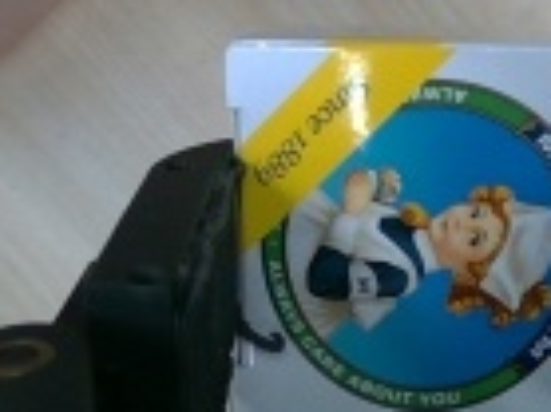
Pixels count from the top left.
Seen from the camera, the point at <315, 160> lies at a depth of 96 mm.
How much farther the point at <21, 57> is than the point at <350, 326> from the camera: 165 mm.
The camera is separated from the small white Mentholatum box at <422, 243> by 96 mm.
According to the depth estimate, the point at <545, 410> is 98 mm from the camera.
